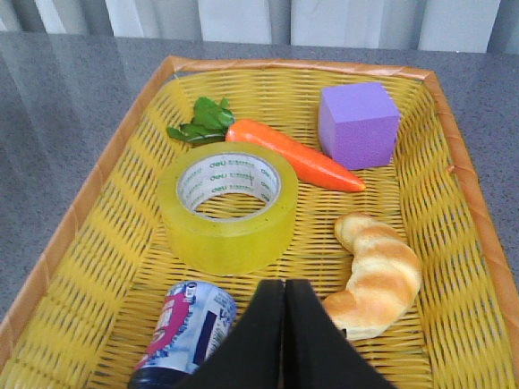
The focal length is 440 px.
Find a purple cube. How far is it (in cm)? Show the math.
Pixel: (359, 115)
Edges: (359, 83), (359, 168)
Span in the image = 168 − 83 = 85 px
True span ≈ 8.1 cm
Depth = focal length × true span / span in the image = 440 × 8.1 / 85 = 41.9 cm
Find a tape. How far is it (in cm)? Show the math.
Pixel: (216, 245)
Edges: (159, 208), (295, 208)
Span in the image = 295 − 159 = 136 px
True span ≈ 10.2 cm
Depth = focal length × true span / span in the image = 440 × 10.2 / 136 = 33.0 cm
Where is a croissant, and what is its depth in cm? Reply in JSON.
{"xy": [385, 282], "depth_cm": 29.6}
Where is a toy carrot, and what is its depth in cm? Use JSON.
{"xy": [213, 124], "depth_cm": 42.4}
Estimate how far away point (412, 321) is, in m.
0.314
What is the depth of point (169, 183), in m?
0.347
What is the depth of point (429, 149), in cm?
39.7
